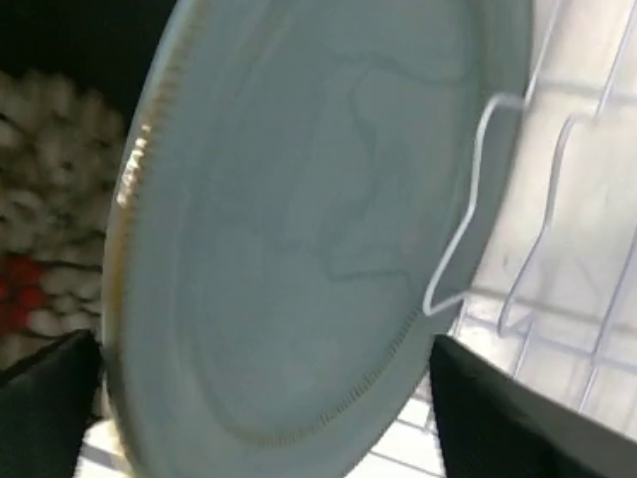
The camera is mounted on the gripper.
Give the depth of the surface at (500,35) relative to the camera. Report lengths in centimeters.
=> About 25.9 centimeters.
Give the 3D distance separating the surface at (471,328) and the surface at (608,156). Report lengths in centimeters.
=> About 10.0 centimeters.
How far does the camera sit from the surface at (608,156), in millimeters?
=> About 302 millimeters.
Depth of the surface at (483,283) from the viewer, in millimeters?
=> About 326 millimeters.
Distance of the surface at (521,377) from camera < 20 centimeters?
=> No.
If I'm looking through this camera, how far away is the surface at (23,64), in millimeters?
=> About 193 millimeters.
